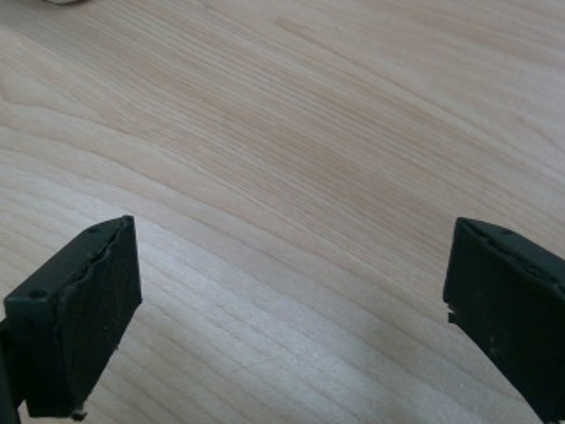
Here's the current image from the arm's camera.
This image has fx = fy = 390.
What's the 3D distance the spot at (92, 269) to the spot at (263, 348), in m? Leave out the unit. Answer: 0.065
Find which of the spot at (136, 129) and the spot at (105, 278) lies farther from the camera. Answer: spot at (136, 129)
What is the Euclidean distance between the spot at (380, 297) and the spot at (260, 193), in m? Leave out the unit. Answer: 0.055
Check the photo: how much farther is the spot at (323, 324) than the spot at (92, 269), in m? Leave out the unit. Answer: 0.053
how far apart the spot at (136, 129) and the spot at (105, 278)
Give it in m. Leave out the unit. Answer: 0.093
